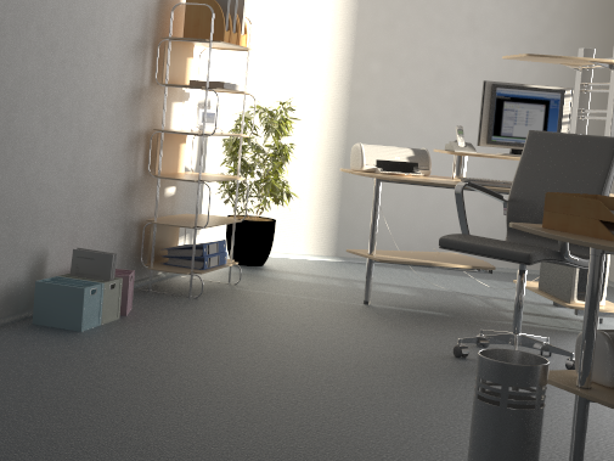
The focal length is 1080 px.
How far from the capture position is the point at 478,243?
4743 millimetres

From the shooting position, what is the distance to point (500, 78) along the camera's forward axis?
309 inches

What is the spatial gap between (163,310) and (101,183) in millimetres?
727

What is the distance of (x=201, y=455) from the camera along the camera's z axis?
3.22 metres

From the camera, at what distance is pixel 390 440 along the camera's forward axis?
356 centimetres

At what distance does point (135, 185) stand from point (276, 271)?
4.82 ft

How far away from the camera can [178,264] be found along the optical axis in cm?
595

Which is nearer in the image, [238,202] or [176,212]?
[176,212]

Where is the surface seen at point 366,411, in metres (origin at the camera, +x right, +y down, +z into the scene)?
(0.21, 0.64, 3.88)

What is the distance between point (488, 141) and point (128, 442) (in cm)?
353

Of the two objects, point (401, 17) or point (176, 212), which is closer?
point (176, 212)

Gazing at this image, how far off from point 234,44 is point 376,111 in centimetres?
209

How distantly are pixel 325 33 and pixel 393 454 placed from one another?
15.3 feet

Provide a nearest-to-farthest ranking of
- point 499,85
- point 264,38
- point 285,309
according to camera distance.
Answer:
point 285,309
point 499,85
point 264,38

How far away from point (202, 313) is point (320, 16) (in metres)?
2.98

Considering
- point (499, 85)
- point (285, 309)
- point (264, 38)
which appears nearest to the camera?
point (285, 309)

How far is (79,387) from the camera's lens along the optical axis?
3824 mm

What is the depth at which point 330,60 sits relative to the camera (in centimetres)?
762

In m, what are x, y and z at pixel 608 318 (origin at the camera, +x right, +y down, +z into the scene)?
(1.75, 0.50, 6.40)

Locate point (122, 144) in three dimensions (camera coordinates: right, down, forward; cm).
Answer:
(-97, -45, 562)

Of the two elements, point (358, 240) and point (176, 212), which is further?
point (358, 240)

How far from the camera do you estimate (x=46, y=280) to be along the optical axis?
4797 mm

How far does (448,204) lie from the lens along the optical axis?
7.90m
